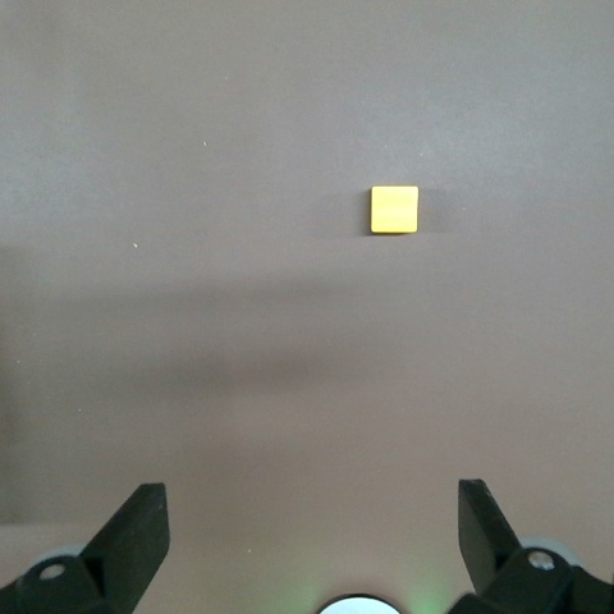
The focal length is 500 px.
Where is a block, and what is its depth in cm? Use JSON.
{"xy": [395, 204], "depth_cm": 53.9}
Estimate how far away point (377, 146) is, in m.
0.571
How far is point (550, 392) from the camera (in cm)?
62.0
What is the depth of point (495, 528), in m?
0.119
